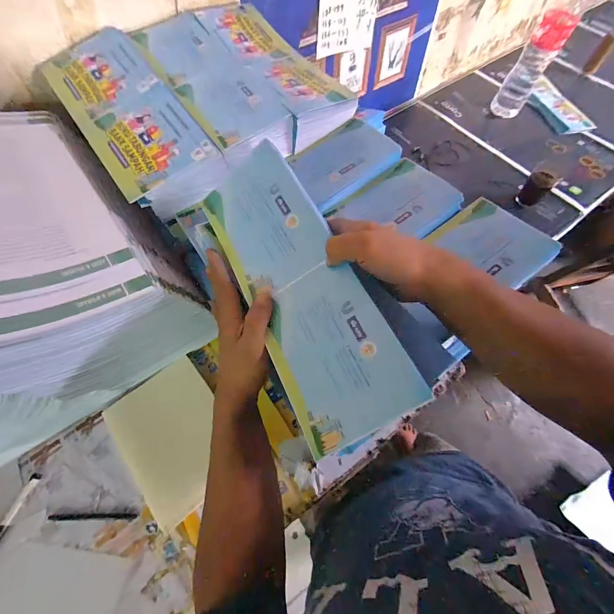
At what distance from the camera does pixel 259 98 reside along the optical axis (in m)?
0.42

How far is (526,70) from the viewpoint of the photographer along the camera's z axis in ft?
2.78

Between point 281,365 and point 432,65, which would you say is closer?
point 281,365

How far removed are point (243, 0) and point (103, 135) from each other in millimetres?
399

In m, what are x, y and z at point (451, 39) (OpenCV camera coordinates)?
(0.447, -0.829, 0.933)

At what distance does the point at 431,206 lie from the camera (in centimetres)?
38.1

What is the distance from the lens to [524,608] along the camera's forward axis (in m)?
0.18

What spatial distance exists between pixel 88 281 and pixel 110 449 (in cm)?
34.5

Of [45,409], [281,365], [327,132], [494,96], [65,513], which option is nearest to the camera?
[281,365]

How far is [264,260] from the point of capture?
0.32 m

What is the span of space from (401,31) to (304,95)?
632mm

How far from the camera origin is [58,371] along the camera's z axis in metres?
0.34

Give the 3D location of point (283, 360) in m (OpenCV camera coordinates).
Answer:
(-0.022, 0.050, 0.285)

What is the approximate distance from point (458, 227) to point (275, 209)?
0.23 meters

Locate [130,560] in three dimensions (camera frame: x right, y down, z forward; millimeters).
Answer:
(-258, 371, 459)

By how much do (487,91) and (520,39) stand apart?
398 mm

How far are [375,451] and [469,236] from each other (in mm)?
366

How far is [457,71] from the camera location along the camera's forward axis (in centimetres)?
105.6

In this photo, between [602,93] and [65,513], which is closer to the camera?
[65,513]

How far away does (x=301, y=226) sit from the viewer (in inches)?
12.28

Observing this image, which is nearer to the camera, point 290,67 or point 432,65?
point 290,67

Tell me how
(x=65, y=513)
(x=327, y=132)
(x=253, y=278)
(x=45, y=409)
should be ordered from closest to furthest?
1. (x=253, y=278)
2. (x=45, y=409)
3. (x=327, y=132)
4. (x=65, y=513)

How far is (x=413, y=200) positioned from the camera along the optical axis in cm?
39.5
